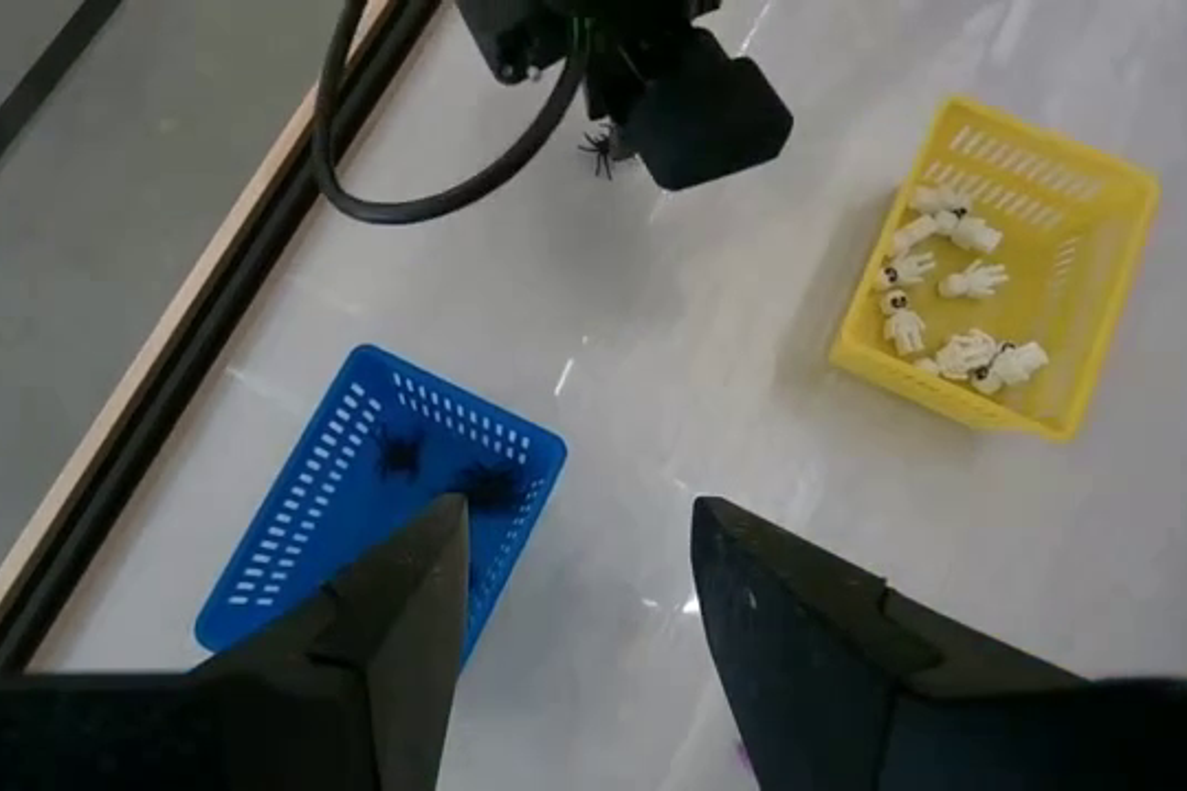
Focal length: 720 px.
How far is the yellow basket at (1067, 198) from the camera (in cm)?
36.4
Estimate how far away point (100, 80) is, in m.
1.419
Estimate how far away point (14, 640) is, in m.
0.353
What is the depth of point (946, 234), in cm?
39.7
